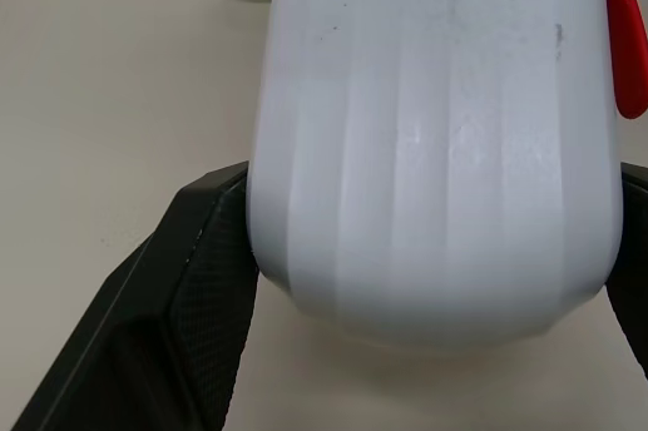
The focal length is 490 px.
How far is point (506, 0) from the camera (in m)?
0.078
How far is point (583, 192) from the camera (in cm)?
7.0
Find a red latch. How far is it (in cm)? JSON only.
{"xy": [633, 64], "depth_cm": 9.1}
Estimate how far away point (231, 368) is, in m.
0.076
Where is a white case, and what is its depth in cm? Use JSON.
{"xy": [435, 206], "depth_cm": 7.0}
